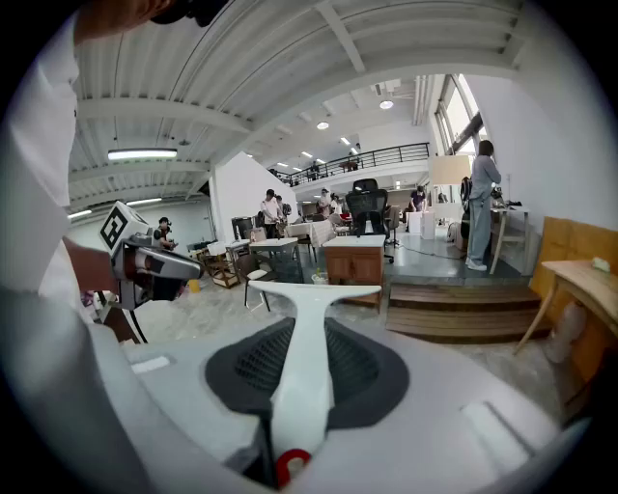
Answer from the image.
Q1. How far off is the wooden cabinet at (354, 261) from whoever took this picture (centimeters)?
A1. The wooden cabinet at (354, 261) sits about 148.4 cm away.

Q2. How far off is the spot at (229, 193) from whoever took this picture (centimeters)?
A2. The spot at (229, 193) sits about 357.0 cm away.

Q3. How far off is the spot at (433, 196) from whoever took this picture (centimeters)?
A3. The spot at (433, 196) sits about 279.5 cm away.

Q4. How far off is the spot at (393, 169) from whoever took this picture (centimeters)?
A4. The spot at (393, 169) sits about 585.0 cm away.

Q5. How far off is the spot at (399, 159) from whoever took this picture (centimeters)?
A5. The spot at (399, 159) sits about 568.6 cm away.

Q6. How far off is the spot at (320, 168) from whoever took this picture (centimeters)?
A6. The spot at (320, 168) sits about 777.6 cm away.

